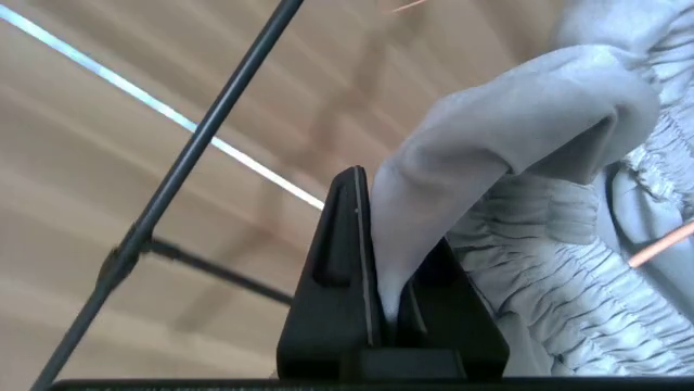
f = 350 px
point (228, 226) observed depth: 740mm.
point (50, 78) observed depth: 536mm.
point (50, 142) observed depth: 557mm.
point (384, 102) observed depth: 827mm.
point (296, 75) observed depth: 718mm.
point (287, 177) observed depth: 761mm.
